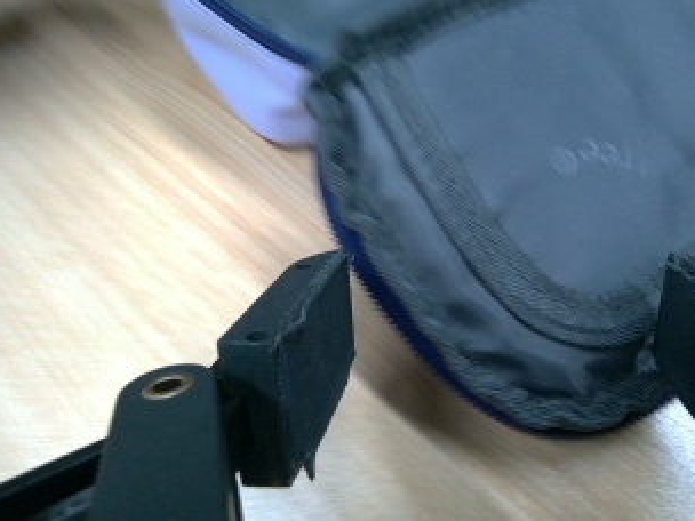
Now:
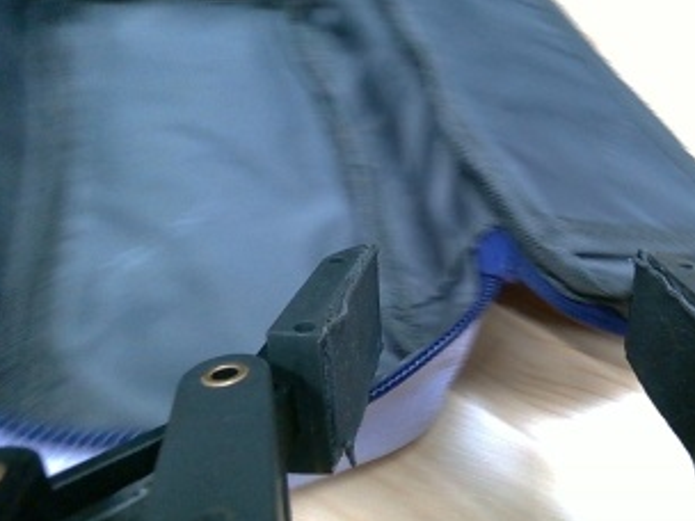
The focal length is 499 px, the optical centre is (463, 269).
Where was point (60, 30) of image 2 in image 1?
out of view
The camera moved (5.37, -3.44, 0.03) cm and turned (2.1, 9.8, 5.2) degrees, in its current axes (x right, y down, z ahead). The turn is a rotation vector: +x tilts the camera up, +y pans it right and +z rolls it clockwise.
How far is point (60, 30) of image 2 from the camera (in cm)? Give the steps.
Same point in image 1: out of view, so can't triangulate
Depth ≈ 21.4 cm
